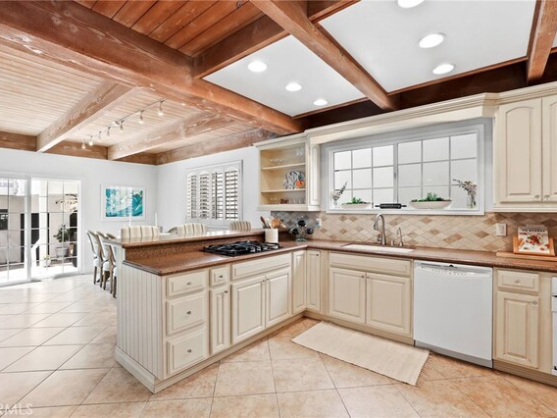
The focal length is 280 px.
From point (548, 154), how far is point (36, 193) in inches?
302

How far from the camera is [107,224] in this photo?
21.0 feet

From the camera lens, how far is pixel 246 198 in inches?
202

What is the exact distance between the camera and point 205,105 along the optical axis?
287 centimetres

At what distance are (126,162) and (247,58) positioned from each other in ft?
18.0

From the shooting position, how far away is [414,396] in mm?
2119

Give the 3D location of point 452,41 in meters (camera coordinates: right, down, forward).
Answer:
(1.31, -1.26, 2.13)

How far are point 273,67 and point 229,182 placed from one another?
3.15 m

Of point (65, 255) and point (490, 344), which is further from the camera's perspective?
point (65, 255)

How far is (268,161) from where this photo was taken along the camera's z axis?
454cm

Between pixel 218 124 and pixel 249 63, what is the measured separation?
6.19 ft

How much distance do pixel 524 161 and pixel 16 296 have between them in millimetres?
6842

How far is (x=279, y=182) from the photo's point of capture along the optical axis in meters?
4.60

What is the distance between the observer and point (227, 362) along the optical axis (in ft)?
8.48

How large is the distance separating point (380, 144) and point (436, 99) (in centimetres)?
76

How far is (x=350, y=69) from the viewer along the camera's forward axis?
2296 mm

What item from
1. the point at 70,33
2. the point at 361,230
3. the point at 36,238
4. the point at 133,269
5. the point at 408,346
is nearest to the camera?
the point at 70,33

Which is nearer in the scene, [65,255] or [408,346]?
[408,346]

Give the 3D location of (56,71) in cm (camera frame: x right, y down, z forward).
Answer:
(-225, -139, 283)

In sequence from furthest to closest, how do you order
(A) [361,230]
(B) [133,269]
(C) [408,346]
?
(A) [361,230]
(C) [408,346]
(B) [133,269]

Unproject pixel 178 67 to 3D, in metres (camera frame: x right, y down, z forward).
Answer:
(-0.87, -1.23, 2.44)

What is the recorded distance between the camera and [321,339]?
9.83ft

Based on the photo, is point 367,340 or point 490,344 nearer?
point 490,344
